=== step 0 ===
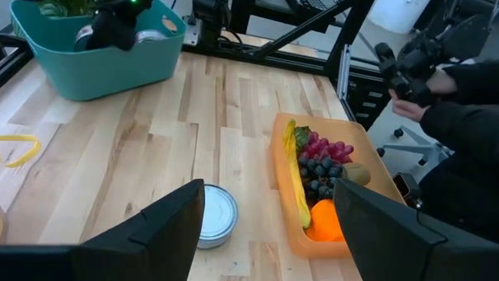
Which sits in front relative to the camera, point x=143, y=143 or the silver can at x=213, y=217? The silver can at x=213, y=217
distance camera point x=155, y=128 495 millimeters
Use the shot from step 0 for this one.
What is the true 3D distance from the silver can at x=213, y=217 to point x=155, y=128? 227 millimeters
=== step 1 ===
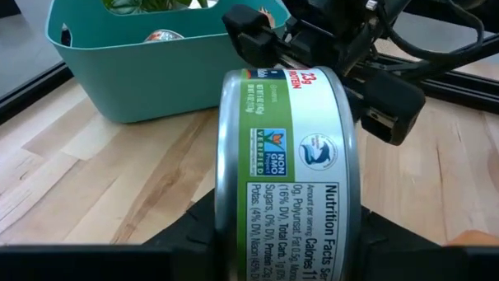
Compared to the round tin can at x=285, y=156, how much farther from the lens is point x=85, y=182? 226 millimeters
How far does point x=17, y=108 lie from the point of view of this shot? 349 millimeters
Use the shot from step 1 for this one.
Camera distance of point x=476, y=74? 480 millimeters
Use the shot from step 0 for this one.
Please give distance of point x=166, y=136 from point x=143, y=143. 42 millimeters
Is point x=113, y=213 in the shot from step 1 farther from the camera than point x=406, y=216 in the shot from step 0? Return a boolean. True
